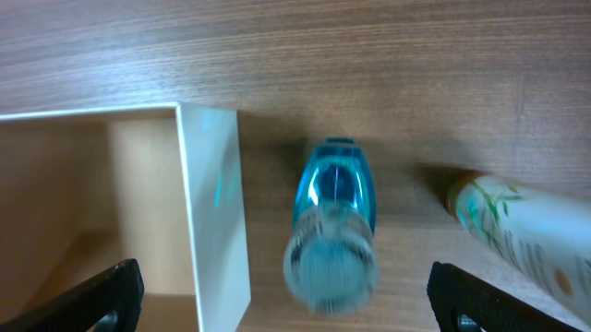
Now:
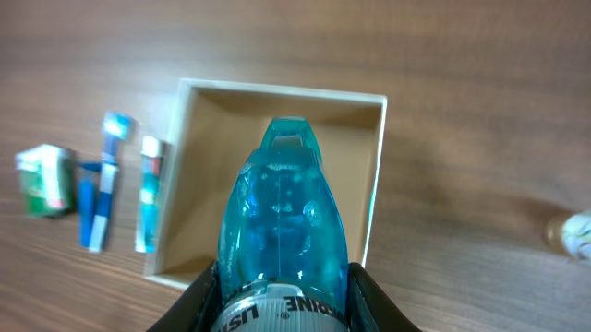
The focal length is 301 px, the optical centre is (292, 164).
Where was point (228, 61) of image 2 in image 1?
[45, 54]
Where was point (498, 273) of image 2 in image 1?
[399, 255]
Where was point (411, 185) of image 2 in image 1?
[290, 173]
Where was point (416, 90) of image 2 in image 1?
[275, 51]
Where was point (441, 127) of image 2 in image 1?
[314, 94]
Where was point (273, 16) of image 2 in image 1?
out of view
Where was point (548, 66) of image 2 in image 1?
out of view
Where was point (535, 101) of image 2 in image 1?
[422, 38]
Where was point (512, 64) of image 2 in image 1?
out of view
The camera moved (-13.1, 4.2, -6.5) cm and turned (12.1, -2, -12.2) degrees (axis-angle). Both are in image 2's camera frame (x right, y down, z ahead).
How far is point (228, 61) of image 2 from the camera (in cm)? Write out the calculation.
In image 1: (45, 54)
Lens distortion: small
Without the rotation = (45, 54) rotated by (-12.1, 2, 12.2) degrees = (97, 80)
Disparity in x = 97 - 228 = -131 px
Pixels from centre = 97 - 292 = -195 px
Depth = (focal length × move right - pixels from centre × move ahead) / disparity = (301 × (-13.1) - (-195) × (-6.5)) / (-131) = (-3943.1 - 1267.5) / (-131) = -5210.6 / (-131) = 39.8 cm
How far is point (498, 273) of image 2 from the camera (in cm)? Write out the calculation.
In image 1: (399, 255)
Lens distortion: small
Without the rotation = (399, 255) rotated by (-12.1, 2, 12.2) degrees = (391, 357)
Disparity in x = 391 - 498 = -107 px
Pixels from centre = 391 - 292 = 99 px
Depth = (focal length × move right - pixels from centre × move ahead) / disparity = (301 × (-13.1) - 99 × (-6.5)) / (-107) = (-3943.1 - (-643.5)) / (-107) = -3299.6 / (-107) = 30.8 cm
